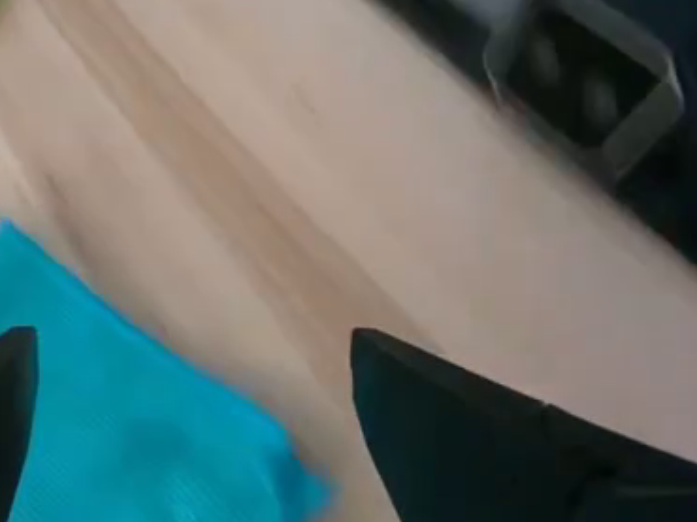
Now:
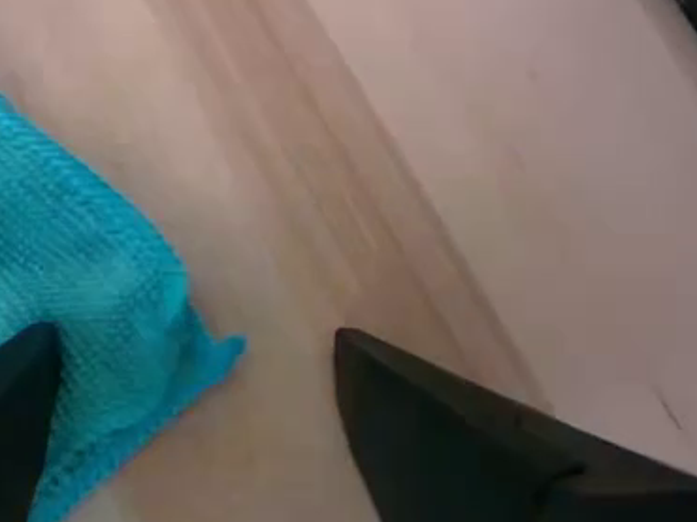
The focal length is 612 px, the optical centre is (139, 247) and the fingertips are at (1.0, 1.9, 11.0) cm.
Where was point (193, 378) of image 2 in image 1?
[305, 506]
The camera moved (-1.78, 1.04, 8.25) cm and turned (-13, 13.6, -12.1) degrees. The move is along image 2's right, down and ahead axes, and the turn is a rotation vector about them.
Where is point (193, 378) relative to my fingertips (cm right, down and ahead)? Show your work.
In image 1: (305, 506)
Lens distortion: small
Without the rotation = (305, 506) rotated by (13, -13.6, 12.1) degrees = (112, 362)
Shift in x = 112 - 193 = -81 px
Pixels from centre = 112 - 139 = -27 px
Depth = (focal length * move right - pixels from centre * move ahead) / shift = (612 * (-1.78) - (-27) * 8.25) / (-81) = (-1089.36 - (-222.75)) / (-81) = -866.61 / (-81) = 10.7 cm
Right of the camera = (x - centre x) * depth / focal length = (193 - 139) * 10.7 / 612 = 0.9 cm
Down from the camera = (y - centre y) * depth / focal length = (378 - 247) * 10.7 / 612 = 2.3 cm
From the fingertips = (right, down, depth) - fingertips = (0.9, 2.3, 10.7) - (1.0, 1.9, 11.0) = (-0.1, 0.4, -0.3) cm
Is that point where the fingertips would close? yes
